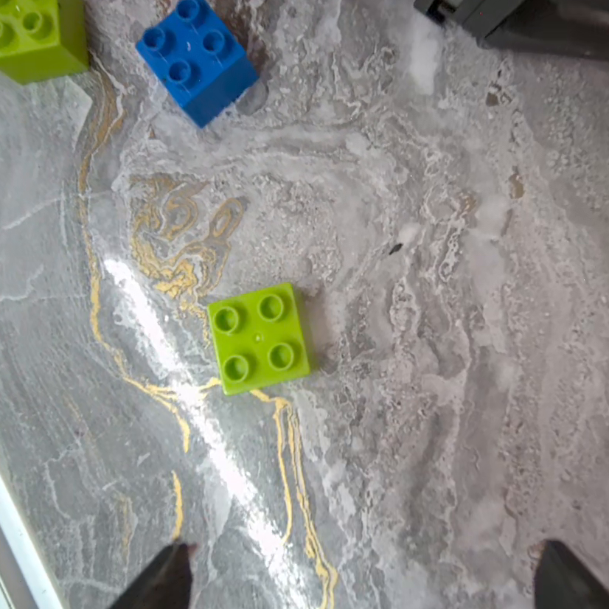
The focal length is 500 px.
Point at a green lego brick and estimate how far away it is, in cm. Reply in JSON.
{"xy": [32, 8], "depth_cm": 19.5}
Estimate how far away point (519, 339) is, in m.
0.19
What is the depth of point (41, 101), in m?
0.21
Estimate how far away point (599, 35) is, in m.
0.17
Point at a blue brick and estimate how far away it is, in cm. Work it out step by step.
Location: (189, 48)
Edge pixels: (165, 86), (230, 32)
Apparent span = √((230 - 165)² + (86 - 32)²) = 85 px
Physical span ≈ 3.0 cm
Distance from the camera = focal length × physical span / apparent span = 500 × 3.0 / 85 = 17.6 cm
